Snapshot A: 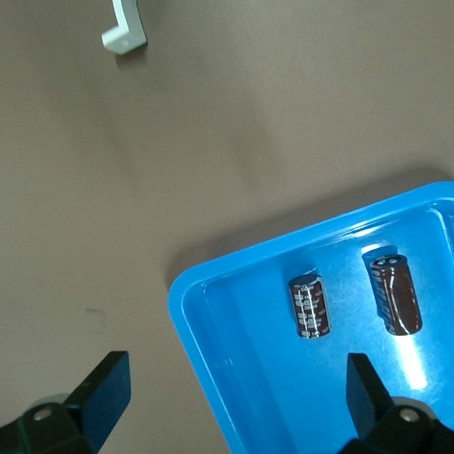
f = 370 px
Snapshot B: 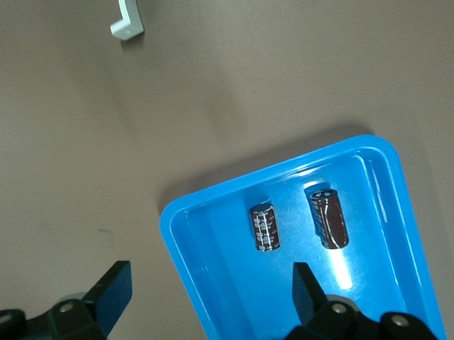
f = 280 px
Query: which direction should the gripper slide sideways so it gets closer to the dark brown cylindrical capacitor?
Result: right
